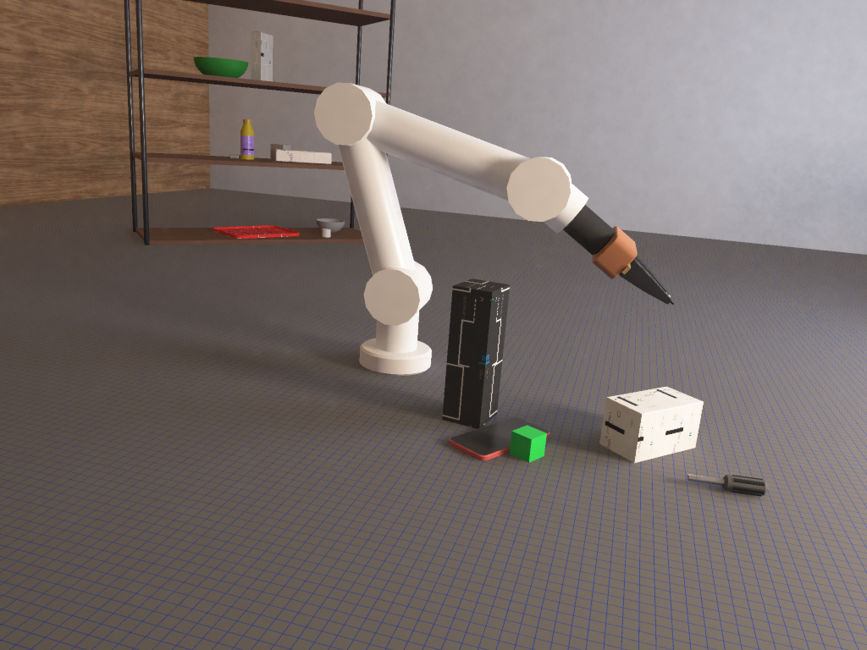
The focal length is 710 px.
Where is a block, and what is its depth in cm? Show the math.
Location: (527, 443)
Edges: (525, 460), (529, 426)
Apparent size = sqrt((529 - 525)^2 + (460 - 426)^2) = 34 px
Real size: about 4.6 cm
Depth = focal length * real size / apparent size = 710 * 4.6 / 34 = 96.1 cm
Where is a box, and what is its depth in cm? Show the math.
Location: (475, 352)
Edges: (467, 426), (481, 280)
Apparent size = sqrt((481 - 467)^2 + (426 - 280)^2) = 147 px
Real size: about 21.8 cm
Depth = focal length * real size / apparent size = 710 * 21.8 / 147 = 105.3 cm
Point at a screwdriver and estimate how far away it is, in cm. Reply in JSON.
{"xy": [735, 483], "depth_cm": 90.4}
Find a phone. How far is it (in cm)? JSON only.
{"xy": [490, 438], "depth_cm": 100.2}
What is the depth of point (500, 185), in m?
1.152
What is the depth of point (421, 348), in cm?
131.0
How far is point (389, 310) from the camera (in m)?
1.237
